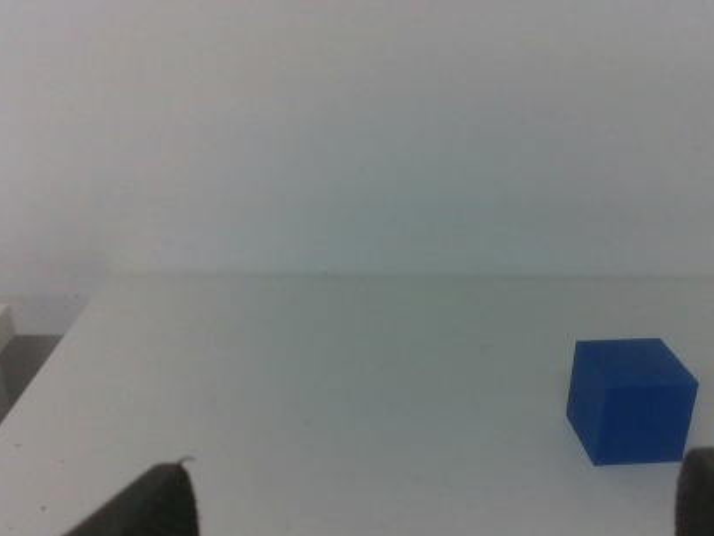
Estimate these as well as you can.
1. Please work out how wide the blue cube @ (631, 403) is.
7.0 cm
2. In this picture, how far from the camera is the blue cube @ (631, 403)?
41.3 cm
